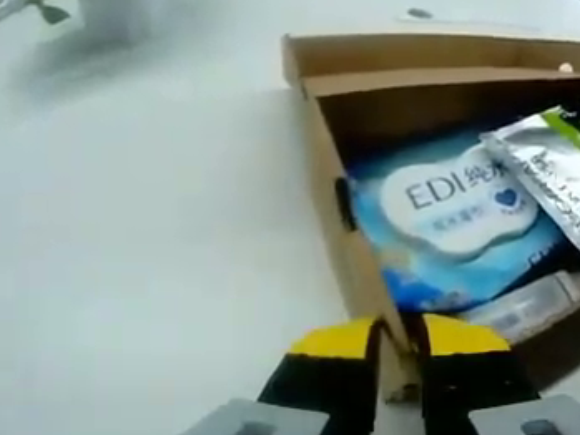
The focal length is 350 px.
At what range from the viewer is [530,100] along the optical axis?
20.6cm

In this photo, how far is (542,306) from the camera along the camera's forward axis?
15.7cm

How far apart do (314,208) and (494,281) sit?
0.132 metres

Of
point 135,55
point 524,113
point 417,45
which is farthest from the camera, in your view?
point 135,55

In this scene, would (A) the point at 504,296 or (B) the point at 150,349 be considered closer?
(A) the point at 504,296

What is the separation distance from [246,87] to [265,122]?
0.064m

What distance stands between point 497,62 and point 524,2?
44.2 cm

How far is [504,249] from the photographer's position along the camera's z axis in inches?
6.86

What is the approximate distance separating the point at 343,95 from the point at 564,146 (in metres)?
0.157

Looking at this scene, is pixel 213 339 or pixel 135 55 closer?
pixel 213 339

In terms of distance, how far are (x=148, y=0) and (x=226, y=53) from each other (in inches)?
7.63

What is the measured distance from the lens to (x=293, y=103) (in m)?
0.326

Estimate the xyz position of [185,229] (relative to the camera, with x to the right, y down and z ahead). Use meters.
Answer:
(-0.078, 0.011, 0.250)

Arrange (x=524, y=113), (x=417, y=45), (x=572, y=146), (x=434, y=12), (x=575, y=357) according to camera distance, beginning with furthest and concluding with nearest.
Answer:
(x=434, y=12) > (x=417, y=45) > (x=524, y=113) > (x=572, y=146) > (x=575, y=357)

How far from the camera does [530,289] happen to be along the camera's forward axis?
16.4 centimetres

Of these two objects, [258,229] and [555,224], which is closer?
[555,224]

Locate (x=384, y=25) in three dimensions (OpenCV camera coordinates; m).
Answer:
(0.122, -0.271, 0.429)

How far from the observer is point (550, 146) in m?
0.184

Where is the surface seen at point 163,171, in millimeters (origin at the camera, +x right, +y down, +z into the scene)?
(-110, -34, 285)

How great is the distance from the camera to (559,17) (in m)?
0.492

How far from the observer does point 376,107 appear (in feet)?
0.647

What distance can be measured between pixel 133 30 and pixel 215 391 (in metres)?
0.495

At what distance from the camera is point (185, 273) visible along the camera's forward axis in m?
0.230
